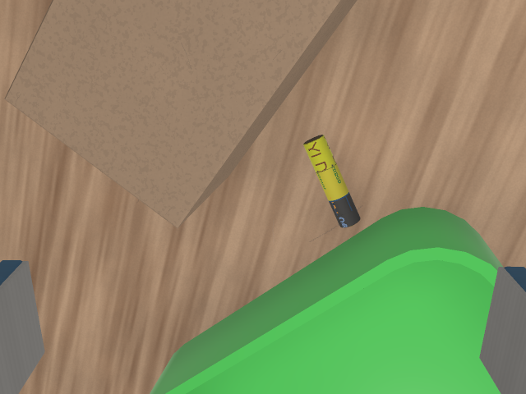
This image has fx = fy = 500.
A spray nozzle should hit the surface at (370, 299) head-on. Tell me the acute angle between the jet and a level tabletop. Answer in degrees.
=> 90°
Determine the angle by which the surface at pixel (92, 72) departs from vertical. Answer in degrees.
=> 90°
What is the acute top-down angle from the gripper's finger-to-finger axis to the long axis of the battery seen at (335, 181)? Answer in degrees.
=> 64°
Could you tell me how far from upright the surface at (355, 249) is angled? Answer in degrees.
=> 0°
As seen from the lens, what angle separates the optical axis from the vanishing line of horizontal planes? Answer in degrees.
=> 70°
